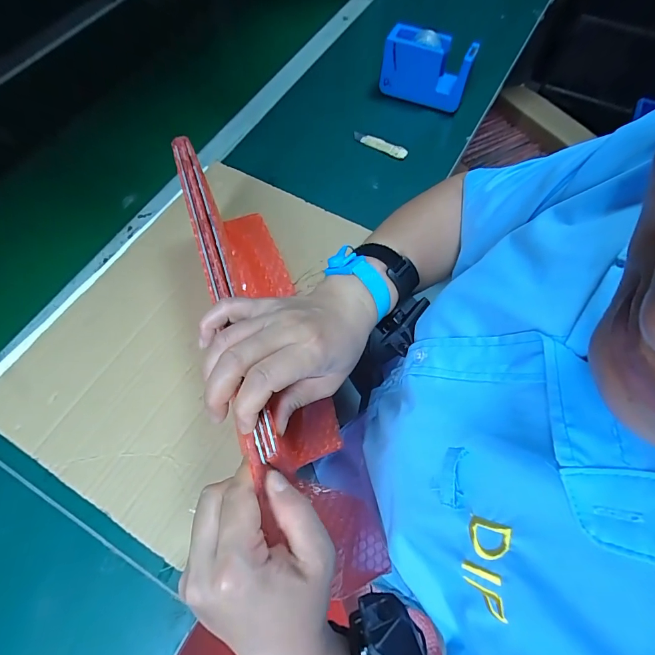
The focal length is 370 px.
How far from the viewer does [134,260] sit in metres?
0.46

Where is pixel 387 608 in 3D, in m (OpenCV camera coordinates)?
(0.039, 0.183, 0.244)

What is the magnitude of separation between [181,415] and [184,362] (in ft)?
0.18

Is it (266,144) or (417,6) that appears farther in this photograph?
(417,6)

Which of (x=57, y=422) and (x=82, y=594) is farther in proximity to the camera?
(x=57, y=422)

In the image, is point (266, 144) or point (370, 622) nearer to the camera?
point (370, 622)

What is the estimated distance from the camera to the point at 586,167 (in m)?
0.27

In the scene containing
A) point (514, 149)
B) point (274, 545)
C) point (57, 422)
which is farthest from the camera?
point (514, 149)

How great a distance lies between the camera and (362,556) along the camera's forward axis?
0.36 meters

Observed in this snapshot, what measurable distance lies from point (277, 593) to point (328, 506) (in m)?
0.17

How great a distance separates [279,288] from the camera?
0.42 m

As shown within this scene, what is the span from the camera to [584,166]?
10.70 inches

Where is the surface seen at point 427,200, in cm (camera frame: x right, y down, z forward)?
(10.7, -13.6, 40.1)

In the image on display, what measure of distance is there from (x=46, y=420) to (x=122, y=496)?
118mm

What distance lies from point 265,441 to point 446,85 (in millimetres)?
593

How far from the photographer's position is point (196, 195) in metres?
0.34

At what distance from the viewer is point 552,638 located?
0.16m

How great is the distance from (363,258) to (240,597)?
0.838ft

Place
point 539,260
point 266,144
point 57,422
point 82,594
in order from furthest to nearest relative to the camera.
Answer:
1. point 266,144
2. point 57,422
3. point 82,594
4. point 539,260

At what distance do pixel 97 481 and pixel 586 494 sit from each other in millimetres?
392

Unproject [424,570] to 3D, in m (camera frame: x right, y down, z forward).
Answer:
(0.060, 0.151, 0.231)

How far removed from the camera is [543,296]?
23.9 centimetres

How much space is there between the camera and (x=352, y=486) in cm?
53.3
